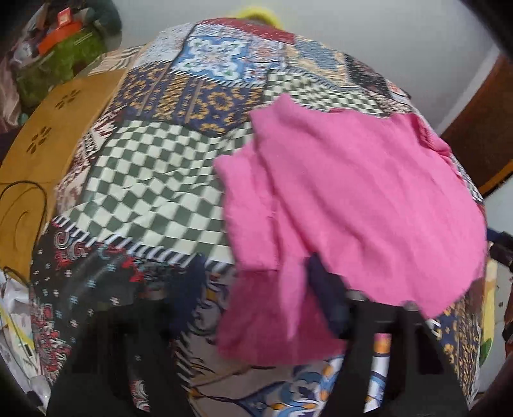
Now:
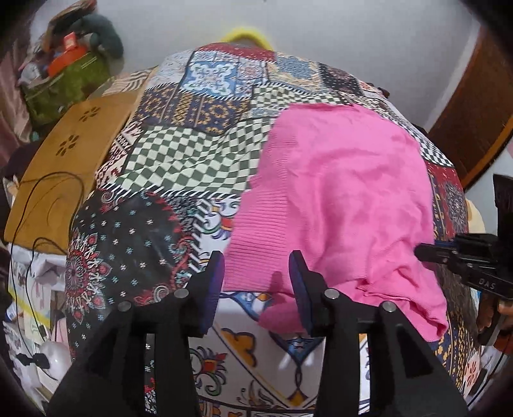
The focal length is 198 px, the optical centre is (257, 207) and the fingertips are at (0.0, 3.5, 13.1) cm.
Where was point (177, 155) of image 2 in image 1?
[158, 166]
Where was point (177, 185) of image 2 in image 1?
[152, 234]
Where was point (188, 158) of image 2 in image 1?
[173, 173]
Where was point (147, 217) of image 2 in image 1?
[110, 291]
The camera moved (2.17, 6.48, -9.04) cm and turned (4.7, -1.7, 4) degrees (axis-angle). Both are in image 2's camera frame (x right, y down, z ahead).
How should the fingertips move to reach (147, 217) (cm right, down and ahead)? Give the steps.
Same point in image 1: (110, 291)
Lens distortion: too large to triangulate
Depth ≈ 19.0 cm
Right of the camera ≈ -11.9 cm
Down from the camera ≈ 1.0 cm
From the fingertips = (right, down, depth) − fingertips = (-11.9, 1.0, 19.0) − (0.0, 3.5, 13.1) = (-11.9, -2.5, 5.9) cm
Between the fingers? no
